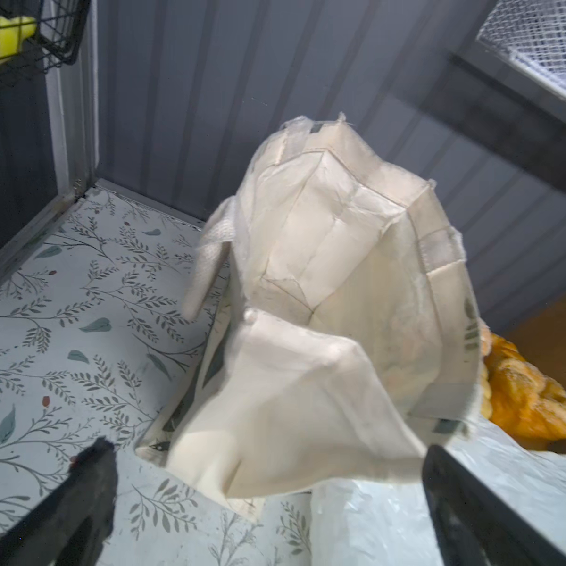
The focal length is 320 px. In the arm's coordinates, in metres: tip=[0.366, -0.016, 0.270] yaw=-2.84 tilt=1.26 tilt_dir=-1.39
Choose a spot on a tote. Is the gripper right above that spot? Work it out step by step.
Tote: pixel (331, 380)
Where the gripper would land: (156, 562)
Error right in the picture ~ 0.048 m
Error up in the picture ~ 0.051 m
Picture right, in the arm's axes = (cos(yaw), sin(yaw)) = (cos(-2.84), sin(-2.84)) = (-0.955, -0.297)
Picture up, in the arm's axes = (-sin(yaw), cos(yaw)) = (0.297, -0.955)
Move = error right * picture right + error up * picture up = 0.048 * (-0.955, -0.297) + 0.051 * (0.297, -0.955) = (-0.031, -0.063) m
Goal = tip + move = (0.366, -0.016) + (-0.031, -0.063) = (0.335, -0.079) m
Length of the move = sqrt((-0.031)**2 + (-0.063)**2) = 0.070 m
Lined up (within 0.02 m)? 0.070 >= 0.02, so no
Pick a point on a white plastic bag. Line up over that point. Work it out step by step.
White plastic bag: pixel (372, 525)
Where the gripper would land: (156, 562)
Error right in the picture ~ 0.169 m
Error up in the picture ~ 0.021 m
Picture right, in the arm's axes = (cos(yaw), sin(yaw)) = (cos(-2.84), sin(-2.84)) = (-0.955, -0.297)
Picture up, in the arm's axes = (-sin(yaw), cos(yaw)) = (0.297, -0.955)
Move = error right * picture right + error up * picture up = 0.169 * (-0.955, -0.297) + 0.021 * (0.297, -0.955) = (-0.155, -0.070) m
Goal = tip + move = (0.366, -0.016) + (-0.155, -0.070) = (0.211, -0.086) m
Length of the move = sqrt((-0.155)**2 + (-0.070)**2) = 0.170 m
Lined up already (within 0.02 m)? 0.170 >= 0.02, so no
